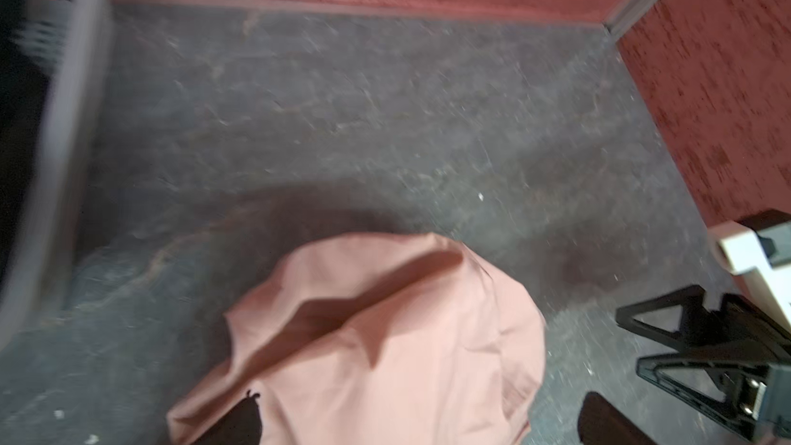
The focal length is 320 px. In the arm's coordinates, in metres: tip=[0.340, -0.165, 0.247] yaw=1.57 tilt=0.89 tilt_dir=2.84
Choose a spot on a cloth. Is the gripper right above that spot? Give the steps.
Cloth: pixel (390, 339)
Going straight down, the gripper lands at: (359, 392)
Gap right in the image ~ 0.015 m
Gap up in the image ~ 0.025 m
Image right, in the arm's axes = (cos(yaw), sin(yaw)) = (cos(1.57), sin(1.57)) = (0.001, 1.000)
Image up, in the arm's axes = (-sin(yaw), cos(yaw)) = (-1.000, 0.001)
Move = gap right * image right + gap up * image up = 0.015 * (0.001, 1.000) + 0.025 * (-1.000, 0.001) = (-0.025, 0.015) m
New position = tip + move = (0.340, -0.165) + (-0.025, 0.015) = (0.315, -0.150) m
Length of the move = sqrt((-0.025)**2 + 0.015**2) = 0.029 m
Lined up (within 0.02 m)? 0.029 >= 0.02, so no
